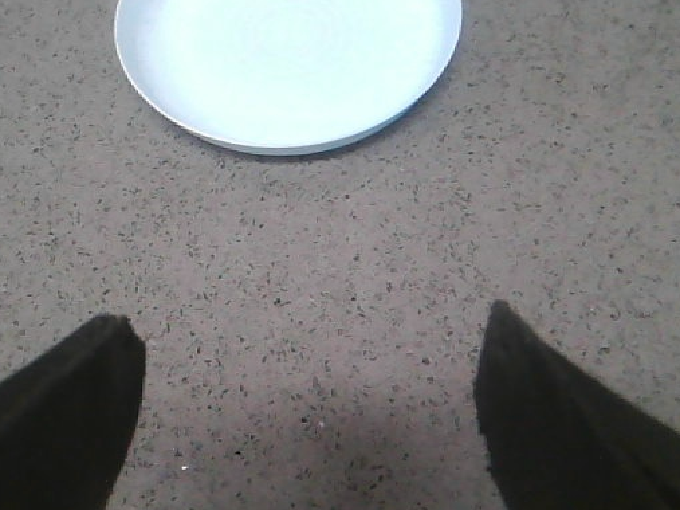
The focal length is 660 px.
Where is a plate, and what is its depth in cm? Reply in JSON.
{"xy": [275, 36], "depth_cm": 37.1}
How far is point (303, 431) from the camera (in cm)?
26.3
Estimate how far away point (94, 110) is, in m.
0.35
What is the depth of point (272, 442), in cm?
26.2
